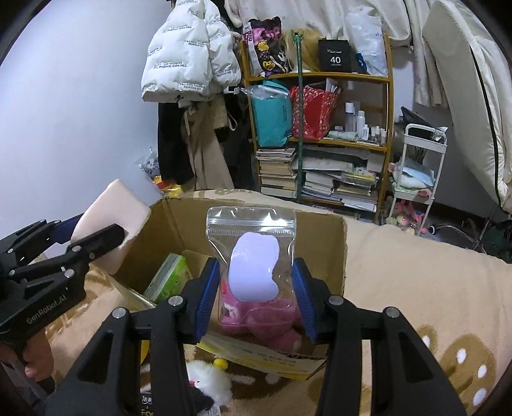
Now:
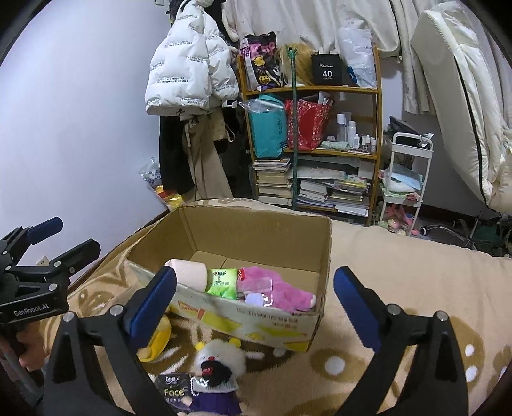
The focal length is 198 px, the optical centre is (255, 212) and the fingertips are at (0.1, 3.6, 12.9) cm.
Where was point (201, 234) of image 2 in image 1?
[189, 230]
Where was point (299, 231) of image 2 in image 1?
[305, 230]
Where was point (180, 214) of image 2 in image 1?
[164, 207]
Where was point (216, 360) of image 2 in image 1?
[195, 386]
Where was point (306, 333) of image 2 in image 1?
[307, 370]
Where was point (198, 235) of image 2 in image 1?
[186, 231]
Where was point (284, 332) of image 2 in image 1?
[278, 366]
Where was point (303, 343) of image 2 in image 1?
[302, 375]
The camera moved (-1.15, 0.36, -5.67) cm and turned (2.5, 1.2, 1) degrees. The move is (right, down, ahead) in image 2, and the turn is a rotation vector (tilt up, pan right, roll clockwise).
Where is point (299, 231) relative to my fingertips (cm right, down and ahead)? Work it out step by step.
In image 1: (305, 230)
Lens distortion: small
With the camera's turn undone = (305, 230) rotated by (-2.5, -1.2, -1) degrees = (301, 238)
Shift in y = 238 - 231 = 7 px, too small to triangulate
Depth: about 26.9 cm
Right of the camera: about 6.2 cm
Down from the camera: about 2.6 cm
Offset = (right, down, depth) - fingertips = (6.2, 2.6, 26.9) - (0.1, 3.6, 12.9) = (6.1, -1.0, 14.0) cm
If I closed now, would that point be between the fingertips? no
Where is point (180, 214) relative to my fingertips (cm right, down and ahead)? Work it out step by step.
In image 1: (164, 207)
Lens distortion: too large to triangulate
Depth: about 32.0 cm
Right of the camera: about -12.7 cm
Down from the camera: about 0.4 cm
Offset = (right, down, depth) - fingertips = (-12.7, 0.4, 32.0) - (0.1, 3.6, 12.9) = (-12.8, -3.2, 19.1) cm
If I closed now, would that point be between the fingertips? no
